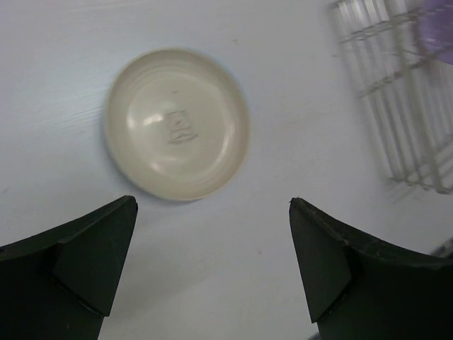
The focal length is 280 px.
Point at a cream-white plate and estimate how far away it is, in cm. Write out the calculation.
Pixel: (177, 125)
Edges: (176, 49), (176, 200)
Span in the image = 200 - 49 = 151 px
Actual span ≈ 19.6 cm
Depth = focal length · actual span / span in the image = 280 · 19.6 / 151 = 36.3 cm
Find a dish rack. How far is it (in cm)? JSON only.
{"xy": [403, 86], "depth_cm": 58.9}
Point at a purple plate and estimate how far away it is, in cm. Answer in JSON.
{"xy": [436, 23], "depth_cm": 57.1}
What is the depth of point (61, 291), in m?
0.084
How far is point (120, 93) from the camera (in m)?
0.352
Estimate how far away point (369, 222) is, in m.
0.558
